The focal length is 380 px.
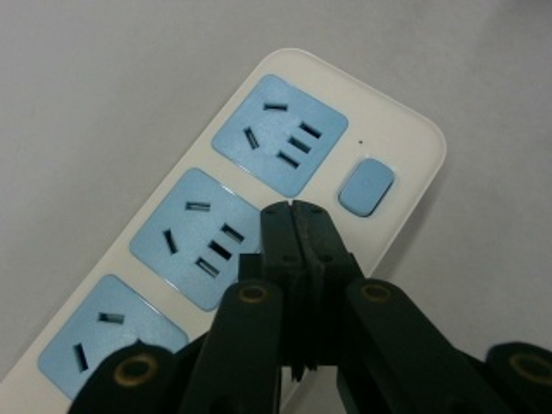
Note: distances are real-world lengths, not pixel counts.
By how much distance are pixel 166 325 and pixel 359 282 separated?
0.206ft

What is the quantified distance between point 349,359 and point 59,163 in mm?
145

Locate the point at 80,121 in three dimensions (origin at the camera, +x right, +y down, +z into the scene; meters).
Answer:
(-0.087, -0.038, 0.162)

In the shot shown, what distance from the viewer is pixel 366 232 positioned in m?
0.115

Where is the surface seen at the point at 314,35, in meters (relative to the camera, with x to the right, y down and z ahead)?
(0.017, -0.077, 0.169)

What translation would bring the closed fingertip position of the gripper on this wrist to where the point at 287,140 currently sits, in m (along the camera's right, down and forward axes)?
(-0.001, -0.029, 0.009)

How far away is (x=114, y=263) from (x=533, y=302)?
14.3 centimetres

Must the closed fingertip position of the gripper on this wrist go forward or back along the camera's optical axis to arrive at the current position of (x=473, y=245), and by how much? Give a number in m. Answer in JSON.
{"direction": "forward", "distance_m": 0.027}

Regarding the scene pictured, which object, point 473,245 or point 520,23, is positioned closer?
point 473,245

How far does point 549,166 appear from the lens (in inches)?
5.84

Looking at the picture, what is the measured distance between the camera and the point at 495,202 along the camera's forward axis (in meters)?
0.145

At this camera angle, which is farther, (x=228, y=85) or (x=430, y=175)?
(x=228, y=85)

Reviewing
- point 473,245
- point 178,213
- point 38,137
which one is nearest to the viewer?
point 178,213

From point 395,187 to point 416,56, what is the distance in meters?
0.079

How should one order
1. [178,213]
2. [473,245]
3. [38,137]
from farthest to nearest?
1. [38,137]
2. [473,245]
3. [178,213]

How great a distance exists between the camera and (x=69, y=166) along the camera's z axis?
0.512ft

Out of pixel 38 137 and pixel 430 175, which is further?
pixel 38 137

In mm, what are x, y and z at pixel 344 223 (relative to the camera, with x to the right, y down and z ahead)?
(21, 5, 115)

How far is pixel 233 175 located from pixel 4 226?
105 mm

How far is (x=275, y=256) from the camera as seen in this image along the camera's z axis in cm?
7.8

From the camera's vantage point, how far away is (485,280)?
13.7cm

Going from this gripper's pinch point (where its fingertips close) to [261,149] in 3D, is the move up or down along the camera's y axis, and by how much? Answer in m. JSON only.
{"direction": "up", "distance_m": 0.026}

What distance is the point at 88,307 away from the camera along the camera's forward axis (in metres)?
0.111

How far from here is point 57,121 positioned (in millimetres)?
162

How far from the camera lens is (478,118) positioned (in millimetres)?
155

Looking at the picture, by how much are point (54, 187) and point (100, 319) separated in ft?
0.241

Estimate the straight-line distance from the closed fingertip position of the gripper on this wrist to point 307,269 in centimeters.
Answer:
3.7
